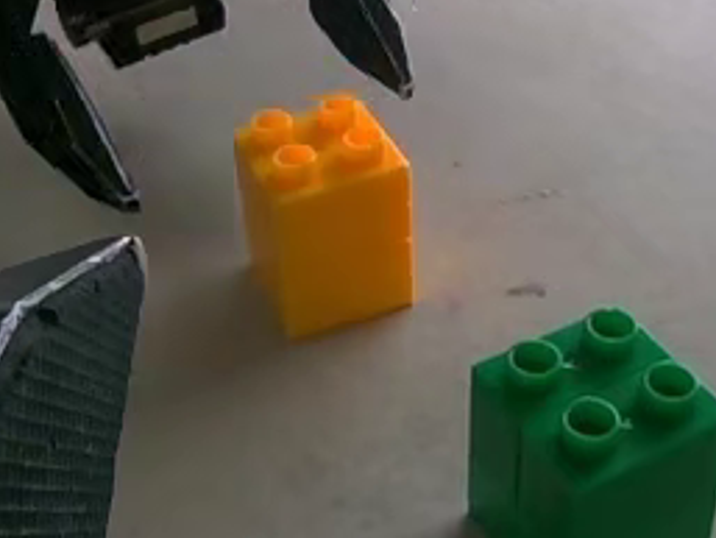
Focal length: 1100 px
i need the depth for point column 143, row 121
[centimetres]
Estimated at 33.1 centimetres.

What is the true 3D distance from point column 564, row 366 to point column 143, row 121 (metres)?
Around 0.185 metres, point to point.

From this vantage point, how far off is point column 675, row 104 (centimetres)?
About 32.1 centimetres.

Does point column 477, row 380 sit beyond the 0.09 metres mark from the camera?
Yes.

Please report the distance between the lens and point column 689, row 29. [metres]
Roughly 0.357 metres from the viewpoint.

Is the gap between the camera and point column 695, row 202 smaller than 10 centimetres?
No.

